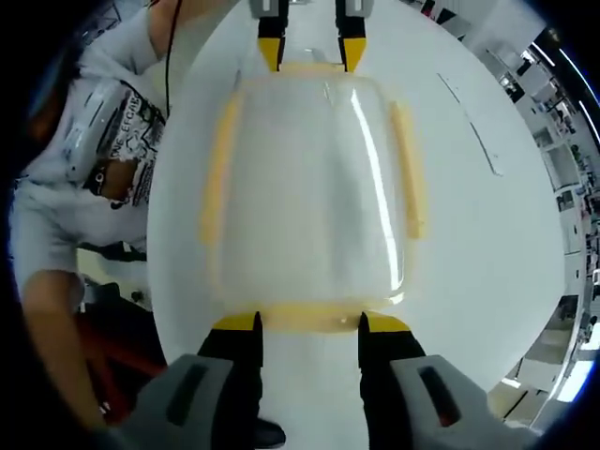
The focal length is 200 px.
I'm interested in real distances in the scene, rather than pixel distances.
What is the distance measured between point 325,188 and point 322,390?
0.219 m

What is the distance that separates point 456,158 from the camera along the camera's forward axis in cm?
23.3

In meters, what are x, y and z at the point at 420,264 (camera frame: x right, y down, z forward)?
(0.121, 0.041, 0.195)

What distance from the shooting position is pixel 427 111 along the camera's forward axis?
0.818ft

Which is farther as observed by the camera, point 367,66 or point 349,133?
point 367,66

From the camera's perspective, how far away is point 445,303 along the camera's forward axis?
0.620 ft

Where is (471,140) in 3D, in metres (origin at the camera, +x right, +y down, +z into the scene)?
(0.293, -0.162, 0.250)

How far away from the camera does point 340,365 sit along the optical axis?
16.8 centimetres

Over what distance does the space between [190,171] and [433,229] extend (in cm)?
29.7

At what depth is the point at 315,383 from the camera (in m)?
0.162

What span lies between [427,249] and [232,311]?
0.723 feet

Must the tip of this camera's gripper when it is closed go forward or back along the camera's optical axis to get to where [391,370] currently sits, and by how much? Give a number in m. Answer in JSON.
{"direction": "back", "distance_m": 0.074}

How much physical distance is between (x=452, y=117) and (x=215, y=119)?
397mm

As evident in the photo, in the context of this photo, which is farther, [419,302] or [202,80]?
[202,80]

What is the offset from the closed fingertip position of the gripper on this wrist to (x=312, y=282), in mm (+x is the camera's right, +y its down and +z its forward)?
(-11, -4, 53)

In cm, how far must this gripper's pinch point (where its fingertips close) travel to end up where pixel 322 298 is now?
5.3

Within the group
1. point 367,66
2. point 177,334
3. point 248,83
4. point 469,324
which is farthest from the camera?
point 367,66

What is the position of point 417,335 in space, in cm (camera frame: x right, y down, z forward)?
(12.1, 12.3, 18.0)

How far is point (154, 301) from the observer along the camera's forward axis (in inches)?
6.43

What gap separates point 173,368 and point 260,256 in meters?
0.141

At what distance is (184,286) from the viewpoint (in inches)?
6.75

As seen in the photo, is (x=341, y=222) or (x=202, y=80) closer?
(x=341, y=222)

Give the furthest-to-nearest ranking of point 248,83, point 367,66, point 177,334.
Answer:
1. point 367,66
2. point 248,83
3. point 177,334

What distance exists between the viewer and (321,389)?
0.161 m

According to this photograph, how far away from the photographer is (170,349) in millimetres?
153

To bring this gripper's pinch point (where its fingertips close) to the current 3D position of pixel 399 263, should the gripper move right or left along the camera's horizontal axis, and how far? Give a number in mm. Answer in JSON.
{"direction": "right", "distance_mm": 81}

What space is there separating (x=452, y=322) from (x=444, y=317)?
19mm
